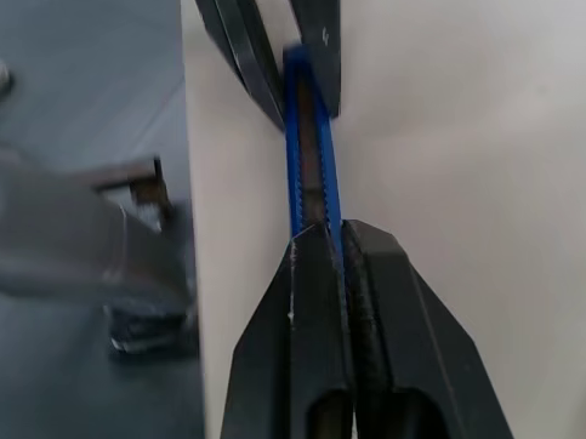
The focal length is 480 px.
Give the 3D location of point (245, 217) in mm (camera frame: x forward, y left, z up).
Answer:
(151, 15, 1)

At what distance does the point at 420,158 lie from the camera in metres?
0.154

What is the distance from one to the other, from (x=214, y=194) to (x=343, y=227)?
7.1 centimetres

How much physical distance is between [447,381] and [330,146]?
0.097 metres

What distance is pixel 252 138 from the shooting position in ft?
0.519

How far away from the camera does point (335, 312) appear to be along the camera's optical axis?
0.218 ft

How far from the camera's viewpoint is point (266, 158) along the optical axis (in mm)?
156

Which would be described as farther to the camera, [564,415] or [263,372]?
[564,415]

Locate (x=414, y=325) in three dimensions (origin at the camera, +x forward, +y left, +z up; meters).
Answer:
(0.064, -0.016, -0.014)

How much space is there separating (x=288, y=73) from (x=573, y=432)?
0.439ft

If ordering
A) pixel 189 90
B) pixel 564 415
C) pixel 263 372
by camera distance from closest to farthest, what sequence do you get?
1. pixel 263 372
2. pixel 564 415
3. pixel 189 90

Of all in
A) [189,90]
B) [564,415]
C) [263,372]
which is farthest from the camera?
[189,90]

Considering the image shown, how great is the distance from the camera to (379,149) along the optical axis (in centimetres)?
15.4

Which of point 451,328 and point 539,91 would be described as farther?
point 539,91

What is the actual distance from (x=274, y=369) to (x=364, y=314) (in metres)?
0.015

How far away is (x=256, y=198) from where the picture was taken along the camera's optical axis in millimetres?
152

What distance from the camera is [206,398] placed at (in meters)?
0.136

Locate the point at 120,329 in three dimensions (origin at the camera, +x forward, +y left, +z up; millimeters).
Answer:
(778, 272, -173)

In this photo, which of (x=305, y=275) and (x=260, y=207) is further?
(x=260, y=207)

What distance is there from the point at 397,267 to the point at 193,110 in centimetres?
11.2

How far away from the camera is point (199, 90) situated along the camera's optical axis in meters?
0.166

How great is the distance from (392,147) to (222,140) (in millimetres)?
56

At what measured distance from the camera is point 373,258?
7.5cm
